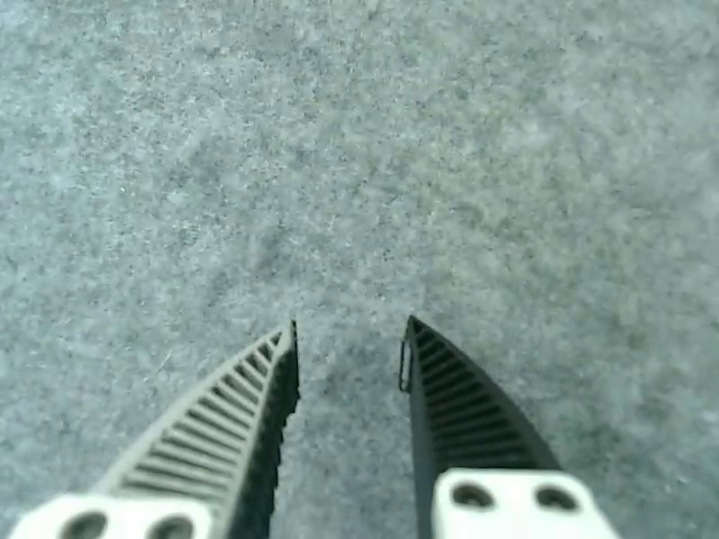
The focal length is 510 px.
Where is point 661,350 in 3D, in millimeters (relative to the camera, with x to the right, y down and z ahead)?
(87, 23, 146)

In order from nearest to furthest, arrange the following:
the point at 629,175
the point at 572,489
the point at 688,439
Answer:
the point at 572,489
the point at 688,439
the point at 629,175

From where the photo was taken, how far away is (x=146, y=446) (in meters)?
0.09

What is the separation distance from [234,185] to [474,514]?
0.411 feet

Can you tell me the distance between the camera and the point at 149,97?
0.573 ft

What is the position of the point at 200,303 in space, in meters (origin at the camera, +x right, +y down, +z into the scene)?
(-0.048, 0.010, 0.154)

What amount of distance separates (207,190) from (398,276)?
0.223 feet

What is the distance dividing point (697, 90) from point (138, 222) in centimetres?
18.8

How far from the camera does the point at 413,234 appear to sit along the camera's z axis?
0.16 metres

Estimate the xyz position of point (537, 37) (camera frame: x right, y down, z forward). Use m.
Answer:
(0.062, -0.080, 0.176)

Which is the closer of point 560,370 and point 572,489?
point 572,489

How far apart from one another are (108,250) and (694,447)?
0.592ft

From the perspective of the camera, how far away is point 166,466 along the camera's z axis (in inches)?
3.30

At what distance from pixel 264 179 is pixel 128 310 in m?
0.06

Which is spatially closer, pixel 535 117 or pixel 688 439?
pixel 688 439

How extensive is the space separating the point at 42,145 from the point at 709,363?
0.718ft

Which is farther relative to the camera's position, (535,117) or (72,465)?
(535,117)

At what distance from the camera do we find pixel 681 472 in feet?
0.45

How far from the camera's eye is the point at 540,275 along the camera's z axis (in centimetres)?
15.3

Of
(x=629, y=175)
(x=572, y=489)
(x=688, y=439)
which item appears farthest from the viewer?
(x=629, y=175)

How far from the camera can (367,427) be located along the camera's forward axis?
0.14m

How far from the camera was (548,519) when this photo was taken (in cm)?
7.1

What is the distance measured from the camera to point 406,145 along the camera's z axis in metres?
0.17
